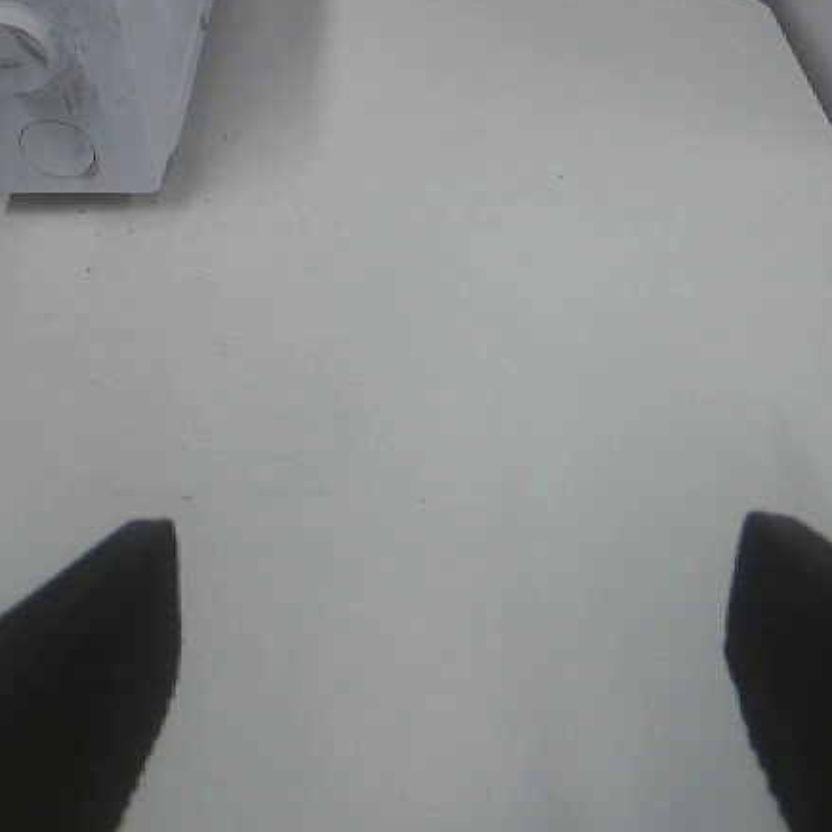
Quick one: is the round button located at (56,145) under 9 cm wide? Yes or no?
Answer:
Yes.
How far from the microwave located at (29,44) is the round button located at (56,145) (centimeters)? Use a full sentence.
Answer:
In the real scene, the round button located at (56,145) and the microwave located at (29,44) are separated by 7.0 cm, point to point.
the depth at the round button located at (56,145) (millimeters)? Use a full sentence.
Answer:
In this image, the depth of the round button located at (56,145) is roughly 485 mm.
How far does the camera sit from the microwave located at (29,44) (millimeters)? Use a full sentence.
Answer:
The microwave located at (29,44) lies at roughly 425 mm from the camera.
